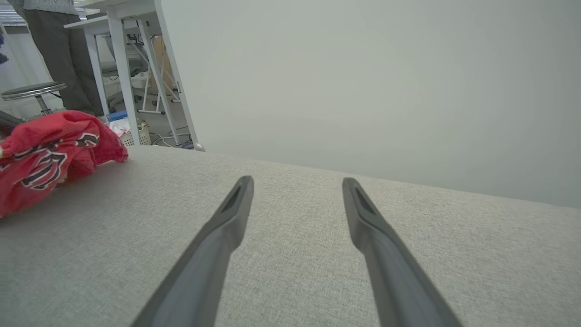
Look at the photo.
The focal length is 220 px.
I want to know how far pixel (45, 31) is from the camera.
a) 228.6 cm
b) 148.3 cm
b)

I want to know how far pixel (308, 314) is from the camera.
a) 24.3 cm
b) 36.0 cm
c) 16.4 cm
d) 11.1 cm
c)

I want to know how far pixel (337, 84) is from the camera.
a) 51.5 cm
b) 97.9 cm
a)

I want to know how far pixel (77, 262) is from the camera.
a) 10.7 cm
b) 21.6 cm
b)

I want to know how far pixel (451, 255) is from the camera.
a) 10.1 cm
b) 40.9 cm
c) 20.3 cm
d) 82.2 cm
c)

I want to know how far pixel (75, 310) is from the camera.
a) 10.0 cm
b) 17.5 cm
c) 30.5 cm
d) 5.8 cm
b)

